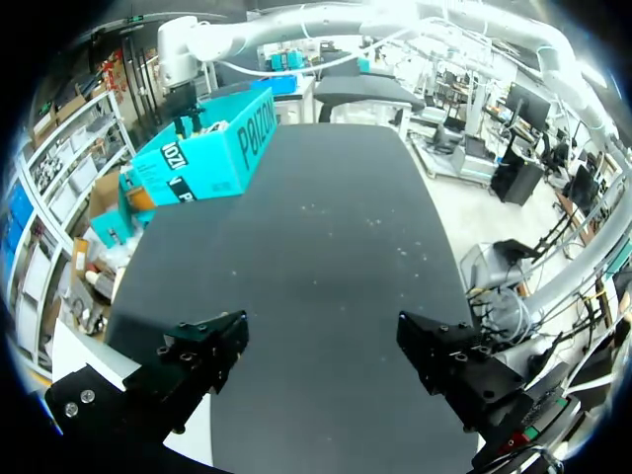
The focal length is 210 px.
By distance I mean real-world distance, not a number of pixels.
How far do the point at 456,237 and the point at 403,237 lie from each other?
123.4 cm

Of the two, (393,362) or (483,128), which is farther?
(483,128)

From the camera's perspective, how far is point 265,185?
438mm

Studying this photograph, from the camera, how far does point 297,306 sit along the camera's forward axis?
27.8cm

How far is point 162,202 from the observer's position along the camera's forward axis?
1.355 feet

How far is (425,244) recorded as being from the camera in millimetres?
336

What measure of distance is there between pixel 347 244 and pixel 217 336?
27.7 centimetres

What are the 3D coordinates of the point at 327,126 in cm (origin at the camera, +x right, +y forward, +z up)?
(0.7, 63.6, 40.3)

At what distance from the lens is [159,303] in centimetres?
27.0

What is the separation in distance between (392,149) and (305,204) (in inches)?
13.18

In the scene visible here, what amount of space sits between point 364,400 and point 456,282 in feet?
0.748

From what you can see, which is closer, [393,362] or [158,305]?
[393,362]

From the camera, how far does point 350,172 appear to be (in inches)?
18.17

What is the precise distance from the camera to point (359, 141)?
22.08 inches

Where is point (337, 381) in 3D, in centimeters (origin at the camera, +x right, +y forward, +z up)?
(1.5, 21.6, -16.8)

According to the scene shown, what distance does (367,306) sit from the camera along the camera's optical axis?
275 mm

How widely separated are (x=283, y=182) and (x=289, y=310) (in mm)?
287

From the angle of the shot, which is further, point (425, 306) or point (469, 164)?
point (469, 164)

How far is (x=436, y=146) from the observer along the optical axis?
6.255 feet

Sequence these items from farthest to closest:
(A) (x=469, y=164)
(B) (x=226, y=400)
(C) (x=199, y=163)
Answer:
(A) (x=469, y=164)
(C) (x=199, y=163)
(B) (x=226, y=400)

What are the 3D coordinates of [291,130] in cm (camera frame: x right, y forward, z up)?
(-11.2, 62.0, 38.1)

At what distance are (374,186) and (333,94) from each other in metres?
0.970

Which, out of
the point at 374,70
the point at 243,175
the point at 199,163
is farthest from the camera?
the point at 374,70
